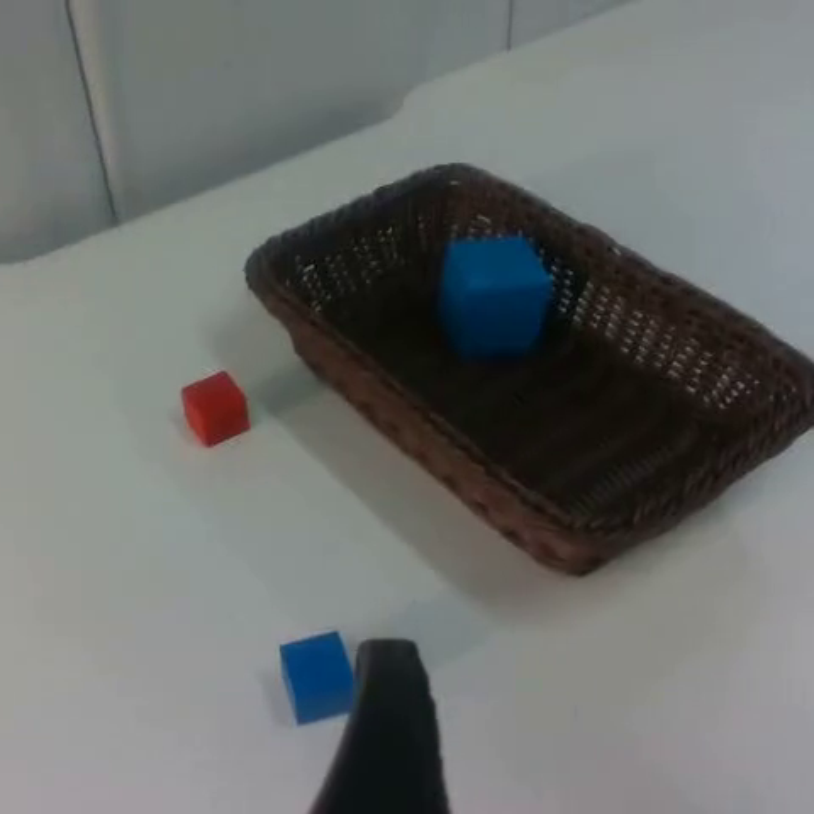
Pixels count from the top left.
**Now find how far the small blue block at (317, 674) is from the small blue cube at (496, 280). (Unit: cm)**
roughly 25.7 centimetres

